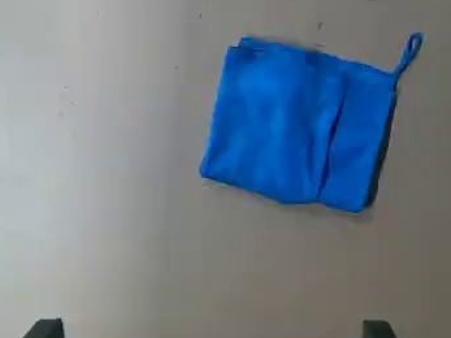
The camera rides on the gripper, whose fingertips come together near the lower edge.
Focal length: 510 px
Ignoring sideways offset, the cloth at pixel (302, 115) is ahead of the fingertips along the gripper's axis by 13.5 in.
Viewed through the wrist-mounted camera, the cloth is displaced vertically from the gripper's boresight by 1.9 in up.
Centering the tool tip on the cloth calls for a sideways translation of 2.5 in to the right.
